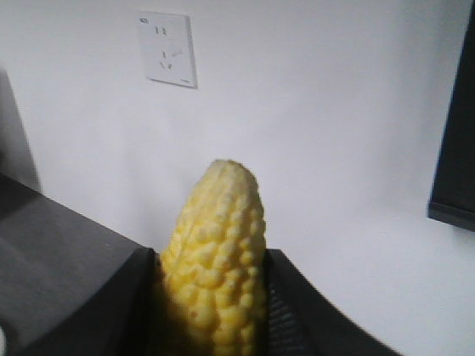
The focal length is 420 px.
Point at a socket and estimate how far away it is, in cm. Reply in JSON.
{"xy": [167, 48], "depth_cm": 54.3}
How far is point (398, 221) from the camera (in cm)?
46.1
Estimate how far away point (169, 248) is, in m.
0.11
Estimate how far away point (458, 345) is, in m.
0.49
